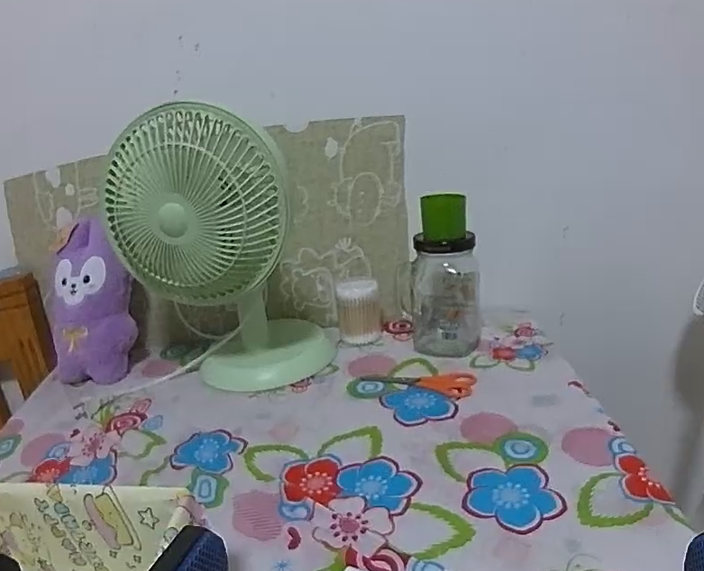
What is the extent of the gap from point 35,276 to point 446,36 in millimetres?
676

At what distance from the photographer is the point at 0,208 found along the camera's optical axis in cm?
72.8

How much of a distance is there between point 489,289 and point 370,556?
49.4cm

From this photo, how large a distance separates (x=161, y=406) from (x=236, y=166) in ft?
0.941

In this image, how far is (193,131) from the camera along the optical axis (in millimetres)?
502

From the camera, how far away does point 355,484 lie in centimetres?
43.8

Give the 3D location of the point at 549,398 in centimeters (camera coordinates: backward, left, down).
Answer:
(-52.9, -19.9, 11.3)

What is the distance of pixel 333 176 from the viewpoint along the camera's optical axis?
0.732 meters

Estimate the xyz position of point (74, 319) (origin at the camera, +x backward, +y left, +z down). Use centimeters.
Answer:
(-66.7, 36.8, 3.0)

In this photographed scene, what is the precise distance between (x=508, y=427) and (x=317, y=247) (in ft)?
1.245

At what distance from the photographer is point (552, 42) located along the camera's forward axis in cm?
66.5

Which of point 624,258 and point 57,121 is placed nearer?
point 57,121

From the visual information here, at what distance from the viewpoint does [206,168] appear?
50.4 cm

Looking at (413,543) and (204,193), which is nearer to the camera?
(413,543)

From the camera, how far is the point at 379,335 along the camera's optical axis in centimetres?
72.3

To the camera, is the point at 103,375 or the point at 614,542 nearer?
the point at 614,542

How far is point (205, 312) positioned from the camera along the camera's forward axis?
78.1cm
